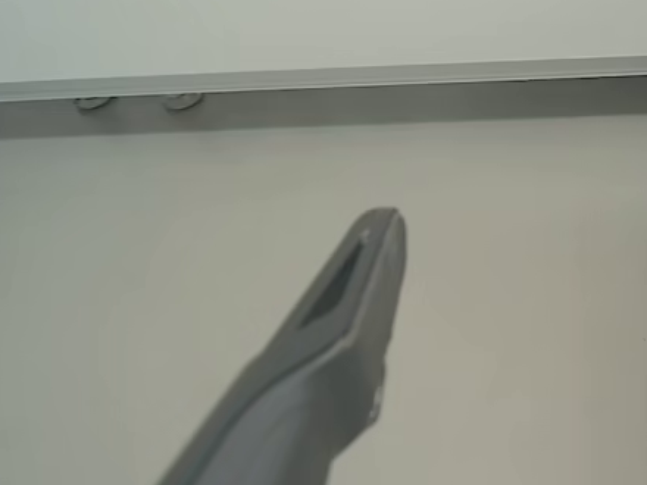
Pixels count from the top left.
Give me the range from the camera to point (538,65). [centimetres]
58.7
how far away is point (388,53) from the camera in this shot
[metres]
0.612
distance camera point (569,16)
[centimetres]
54.6
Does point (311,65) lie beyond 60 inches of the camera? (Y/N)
N
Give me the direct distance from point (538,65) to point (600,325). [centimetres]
23.3
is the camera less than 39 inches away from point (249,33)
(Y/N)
Y
